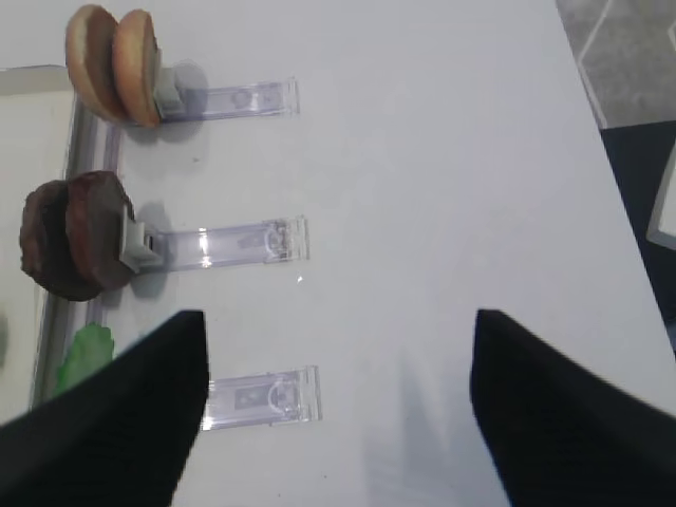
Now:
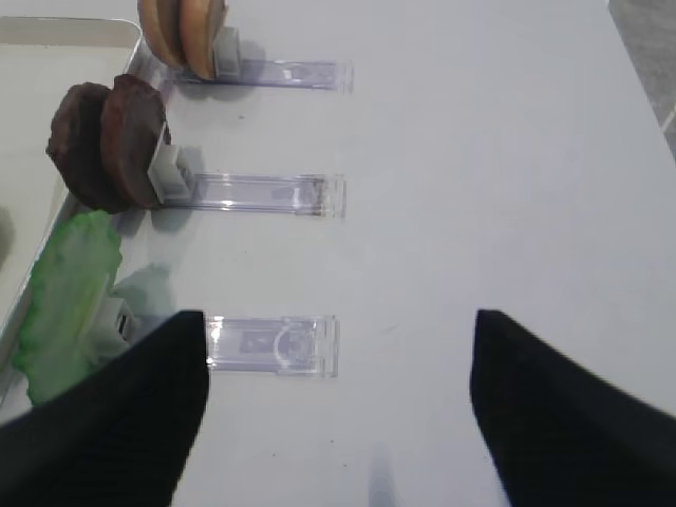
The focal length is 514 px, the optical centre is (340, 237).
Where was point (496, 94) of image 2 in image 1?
[440, 98]
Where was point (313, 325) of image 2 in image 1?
[296, 375]
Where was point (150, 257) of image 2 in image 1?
[138, 328]
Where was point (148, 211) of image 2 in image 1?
[126, 280]
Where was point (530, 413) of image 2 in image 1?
on the gripper
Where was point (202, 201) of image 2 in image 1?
[175, 261]
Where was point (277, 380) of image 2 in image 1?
[272, 432]
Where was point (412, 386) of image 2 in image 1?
[386, 418]
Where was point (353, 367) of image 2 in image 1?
[335, 409]
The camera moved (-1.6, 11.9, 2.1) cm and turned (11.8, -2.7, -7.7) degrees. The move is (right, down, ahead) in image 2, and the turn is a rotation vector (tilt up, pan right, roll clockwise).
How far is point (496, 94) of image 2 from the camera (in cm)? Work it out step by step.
Match in image 1: (440, 98)
Lens distortion: small
Without the rotation = (440, 98) rotated by (-11.8, 2.7, 7.7) degrees = (472, 222)
Parallax in y = 222 - 94 = 128 px
Pixels from centre = 222 - 237 = -15 px
Depth = (focal length · move down - pixels from centre · move ahead) / parallax = (514 · 11.9 - (-15) · 2.1) / 128 = (6116.6 - (-31.5)) / 128 = 6148.1 / 128 = 48.0 cm
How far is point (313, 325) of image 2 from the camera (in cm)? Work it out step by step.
Match in image 1: (296, 375)
Lens distortion: small
Without the rotation = (296, 375) rotated by (-11.8, 2.7, 7.7) degrees = (291, 489)
Parallax in y = 489 - 325 = 164 px
Pixels from centre = 489 - 237 = 252 px
Depth = (focal length · move down - pixels from centre · move ahead) / parallax = (514 · 11.9 - 252 · 2.1) / 164 = (6116.6 - 529.2) / 164 = 5587.4 / 164 = 34.1 cm
